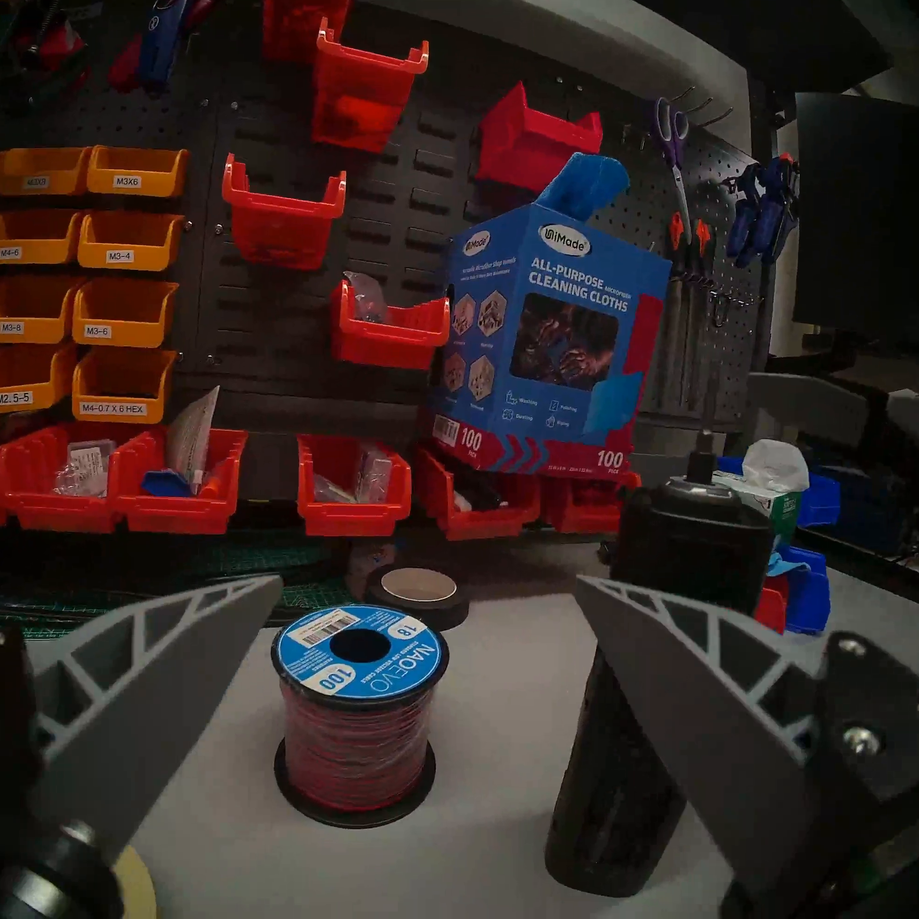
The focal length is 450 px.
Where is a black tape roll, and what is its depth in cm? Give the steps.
Location: (417, 591)
Edges: (371, 572), (468, 614)
Size in pixels = √((468 − 371)² + (614 − 572)²) = 106 px
Actual size ≈ 11.2 cm
Depth = focal length × actual size / size in pixels = 450 × 11.2 / 106 = 47.5 cm
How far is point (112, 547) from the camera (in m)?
0.50
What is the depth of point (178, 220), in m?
0.43
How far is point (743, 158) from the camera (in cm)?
69.1
